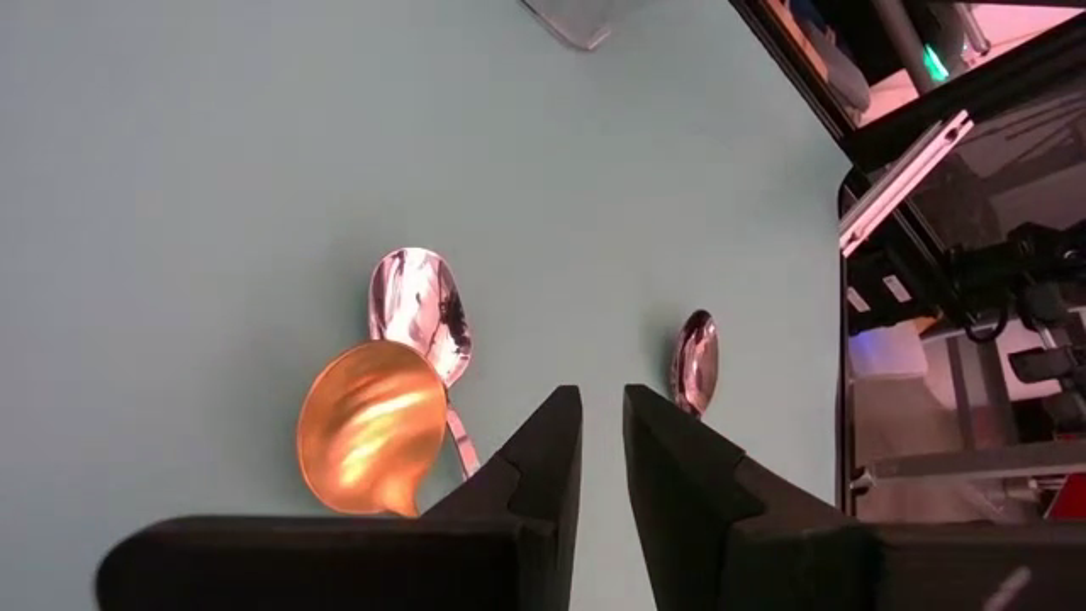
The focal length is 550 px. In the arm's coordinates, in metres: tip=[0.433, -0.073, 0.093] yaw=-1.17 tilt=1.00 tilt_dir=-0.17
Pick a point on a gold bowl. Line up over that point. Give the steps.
Gold bowl: pixel (374, 426)
Spot straight below the gripper: (418, 460)
Offset right in the picture: about -0.017 m
Offset up in the picture: about 0.006 m
Picture right, in the arm's axes = (cos(yaw), sin(yaw)) = (cos(-1.17), sin(-1.17)) = (0.390, -0.921)
Picture up, in the arm's axes = (-sin(yaw), cos(yaw)) = (0.921, 0.390)
Move = offset right * picture right + offset up * picture up = -0.017 * (0.390, -0.921) + 0.006 * (0.921, 0.390) = (-0.001, 0.018) m
Goal = tip + move = (0.433, -0.073) + (-0.001, 0.018) = (0.432, -0.055) m
Distance to move = sqrt((-0.001)^2 + 0.018^2) = 0.018 m
Already lined up (within 0.02 m)? 0.018 < 0.02, so yes
